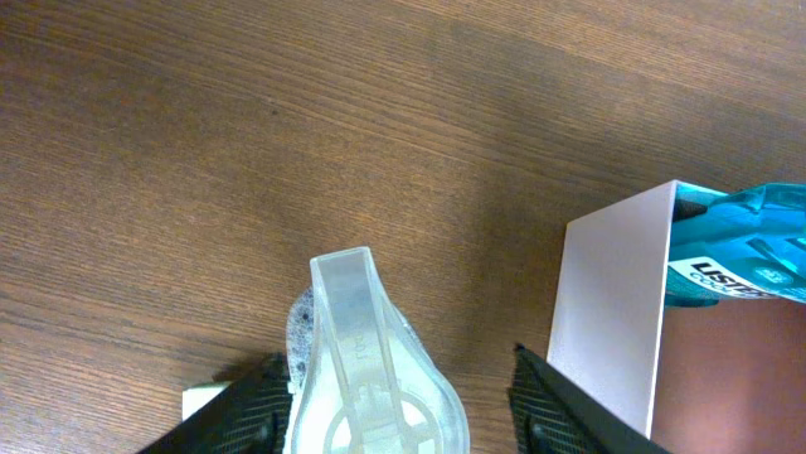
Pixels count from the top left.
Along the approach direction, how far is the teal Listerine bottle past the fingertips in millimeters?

63 millimeters

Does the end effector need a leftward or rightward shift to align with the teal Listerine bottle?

right

